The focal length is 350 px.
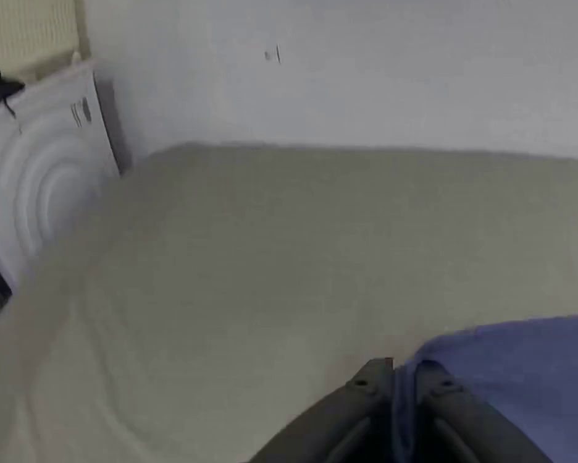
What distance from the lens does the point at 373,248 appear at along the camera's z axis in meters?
0.61

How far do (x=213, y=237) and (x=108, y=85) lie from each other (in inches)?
33.93

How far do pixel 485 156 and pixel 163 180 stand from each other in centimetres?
91.9

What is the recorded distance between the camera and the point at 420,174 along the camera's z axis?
32.25 inches

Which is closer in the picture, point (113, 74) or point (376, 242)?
point (376, 242)

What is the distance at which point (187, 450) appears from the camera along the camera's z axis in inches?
14.70

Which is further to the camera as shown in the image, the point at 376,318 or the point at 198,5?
the point at 198,5

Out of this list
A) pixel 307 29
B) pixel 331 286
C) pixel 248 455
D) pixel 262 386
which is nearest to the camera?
pixel 248 455

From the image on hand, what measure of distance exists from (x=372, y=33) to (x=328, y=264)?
66.2cm

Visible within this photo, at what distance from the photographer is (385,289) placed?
1.716ft

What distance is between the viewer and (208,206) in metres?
0.81

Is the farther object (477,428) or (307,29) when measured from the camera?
(307,29)

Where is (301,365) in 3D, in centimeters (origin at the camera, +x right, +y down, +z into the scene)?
(0.9, 17.4, 44.5)

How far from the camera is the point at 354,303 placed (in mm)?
513

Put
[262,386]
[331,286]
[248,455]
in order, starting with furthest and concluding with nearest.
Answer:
[331,286]
[262,386]
[248,455]

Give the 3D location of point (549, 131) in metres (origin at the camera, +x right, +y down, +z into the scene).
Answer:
(0.780, -0.317, 0.832)

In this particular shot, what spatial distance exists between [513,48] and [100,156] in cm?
131.7

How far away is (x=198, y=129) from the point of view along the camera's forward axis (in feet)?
3.79

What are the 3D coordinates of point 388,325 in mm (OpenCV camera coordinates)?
(134, 133, 466)

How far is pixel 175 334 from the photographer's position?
522mm

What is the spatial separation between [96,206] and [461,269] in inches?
36.07

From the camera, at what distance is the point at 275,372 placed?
0.44m

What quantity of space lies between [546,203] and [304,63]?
0.76 metres
